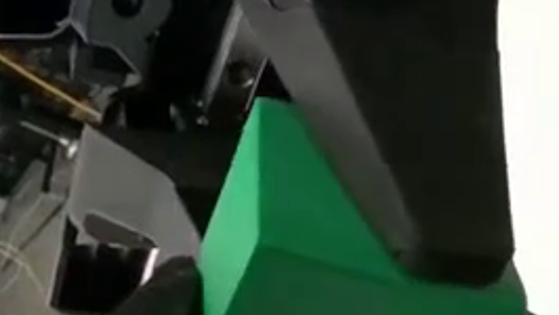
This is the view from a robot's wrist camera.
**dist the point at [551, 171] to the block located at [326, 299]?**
~39 cm.

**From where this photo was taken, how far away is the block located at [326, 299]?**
~7 cm.

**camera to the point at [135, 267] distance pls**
~19 cm.

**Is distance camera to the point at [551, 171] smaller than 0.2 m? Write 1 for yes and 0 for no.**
0

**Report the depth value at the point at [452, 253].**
~7 cm.

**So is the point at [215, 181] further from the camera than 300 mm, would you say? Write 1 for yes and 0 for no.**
0

